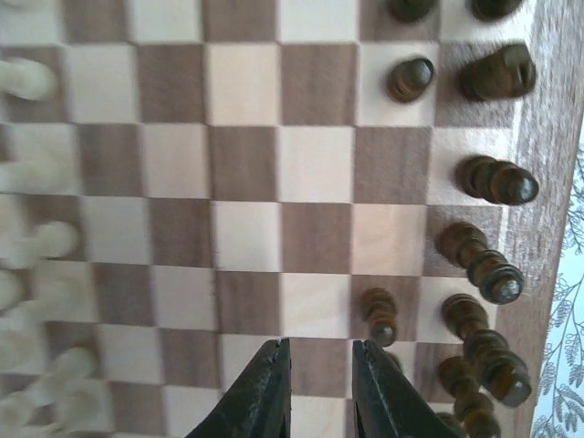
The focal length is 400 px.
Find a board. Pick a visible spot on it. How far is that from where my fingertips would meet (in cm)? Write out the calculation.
Where the fingertips would meet: pixel (320, 360), depth ≈ 9.5 cm
Board: pixel (244, 155), depth ≈ 16.1 cm
Forward = object depth - fingertip depth = 16.1 - 9.5 = 6.6 cm
Right of the fingertips ≈ -3.0 cm
Down from the fingertips ≈ -6.0 cm
Total distance = √(forward² + right² + down²) = √(6.6² + (-3.0)² + (-6.0)²) = 9.4 cm
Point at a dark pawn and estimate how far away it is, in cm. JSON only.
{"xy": [378, 316], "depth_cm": 15.5}
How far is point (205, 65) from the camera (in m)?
0.15
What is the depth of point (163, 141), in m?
0.16
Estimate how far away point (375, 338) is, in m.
0.15
